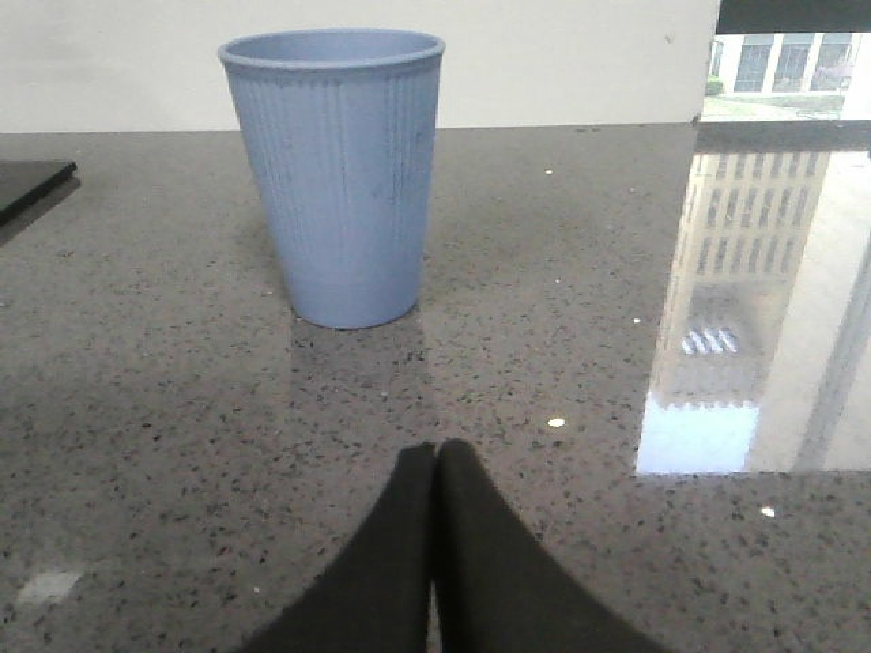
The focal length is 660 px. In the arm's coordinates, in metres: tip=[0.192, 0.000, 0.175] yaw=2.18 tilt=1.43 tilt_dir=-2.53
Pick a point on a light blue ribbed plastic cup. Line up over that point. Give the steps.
Light blue ribbed plastic cup: at (338, 169)
Where the gripper would land: below the picture
Gap right in the picture ≈ -0.031 m
Gap up in the picture ≈ 0.140 m
Picture right, in the arm's axes = (cos(yaw), sin(yaw)) = (cos(2.18), sin(2.18)) = (-0.572, 0.820)
Picture up, in the arm's axes = (-sin(yaw), cos(yaw)) = (-0.820, -0.572)
Move = gap right × picture right + gap up × picture up = -0.031 × (-0.572, 0.820) + 0.140 × (-0.820, -0.572) = (-0.097, -0.105) m
New position = tip + move = (0.192, 0.000) + (-0.097, -0.105) = (0.095, -0.105) m
Length of the move = √((-0.097)² + (-0.105)²) = 0.143 m
Lined up to begin with (within 0.02 m)? 0.143 ≥ 0.02, so no
